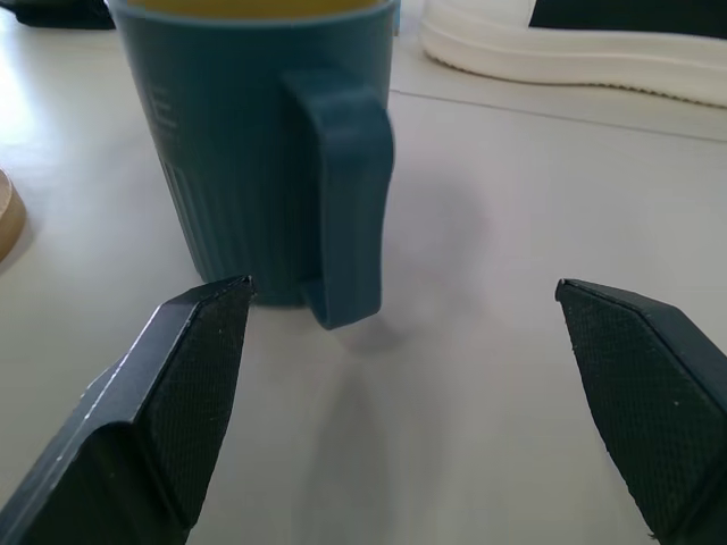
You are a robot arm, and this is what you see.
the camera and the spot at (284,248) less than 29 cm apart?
yep

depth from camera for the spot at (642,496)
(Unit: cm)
It's roughly 7.0 cm from the lens.

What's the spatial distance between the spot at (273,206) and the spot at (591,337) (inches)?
It's about 3.1 in.

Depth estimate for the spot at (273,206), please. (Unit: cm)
It's roughly 11.7 cm from the lens.

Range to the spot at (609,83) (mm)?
293 mm or so.

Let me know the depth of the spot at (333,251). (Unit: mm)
Estimated at 105 mm.

